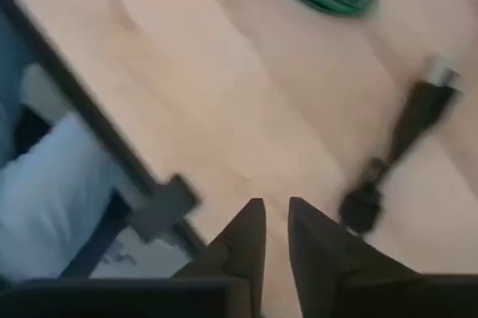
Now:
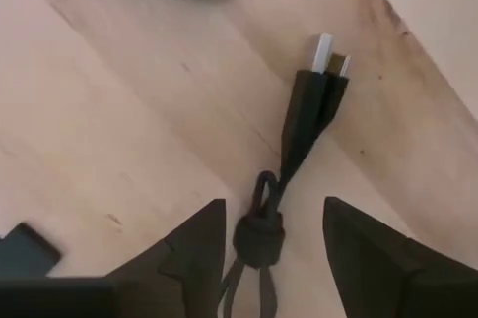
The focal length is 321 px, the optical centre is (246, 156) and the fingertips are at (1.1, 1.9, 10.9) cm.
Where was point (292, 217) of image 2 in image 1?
[389, 198]
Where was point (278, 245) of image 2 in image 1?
[372, 218]
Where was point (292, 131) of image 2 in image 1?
[401, 129]
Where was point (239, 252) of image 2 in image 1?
[343, 219]
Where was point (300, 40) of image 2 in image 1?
[420, 57]
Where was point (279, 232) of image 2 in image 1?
[375, 208]
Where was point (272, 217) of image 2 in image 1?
[375, 194]
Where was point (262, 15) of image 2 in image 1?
[392, 36]
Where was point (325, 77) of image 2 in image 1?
[440, 89]
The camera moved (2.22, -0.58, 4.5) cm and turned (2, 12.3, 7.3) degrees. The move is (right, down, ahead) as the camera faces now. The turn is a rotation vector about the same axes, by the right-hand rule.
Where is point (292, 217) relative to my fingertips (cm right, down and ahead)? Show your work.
In image 1: (389, 198)
Lens distortion: small
Corrected for the turn = (389, 198) rotated by (-2, -12.3, -7.3) degrees = (318, 193)
Parallax in x = 318 − 292 = 26 px
Pixels from centre = 318 − 246 = 72 px
Depth = (focal length × move right − pixels from centre × move ahead) ÷ parallax = (321 × 2.22 − 72 × 4.5) ÷ 26 = (712.62 − 324) ÷ 26 = 388.62 ÷ 26 = 14.9 cm
Right of the camera = (x − centre x) × depth ÷ focal length = (292 − 246) × 14.9 ÷ 321 = 2.1 cm
Down from the camera = (y − centre y) × depth ÷ focal length = (217 − 156) × 14.9 ÷ 321 = 2.8 cm
From the fingertips = (right, down, depth) − fingertips = (2.1, 2.8, 14.9) − (1.1, 1.9, 10.9) = (1.0, 0.9, 4.0) cm
Is that point where the fingertips would close? no
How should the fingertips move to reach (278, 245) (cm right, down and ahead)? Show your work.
In image 1: (372, 218)
Lens distortion: small
Corrected for the turn = (372, 218) rotated by (-2, -12.3, -7.3) degrees = (305, 214)
Parallax in y = 214 − 245 = -31 px
Pixels from centre = 214 − 156 = 58 px
Depth = (focal length × move down − pixels from centre × move ahead) ÷ parallax = (321 × (-0.58) − 58 × 4.5) ÷ (-31) = (-186.18 − 261) ÷ (-31) = -447.18 ÷ (-31) = 14.4 cm
Right of the camera = (x − centre x) × depth ÷ focal length = (278 − 246) × 14.4 ÷ 321 = 1.4 cm
Down from the camera = (y − centre y) × depth ÷ focal length = (245 − 156) × 14.4 ÷ 321 = 4.0 cm
From the fingertips = (right, down, depth) − fingertips = (1.4, 4.0, 14.4) − (1.1, 1.9, 10.9) = (0.3, 2.1, 3.5) cm
Is that point where the fingertips would close? no
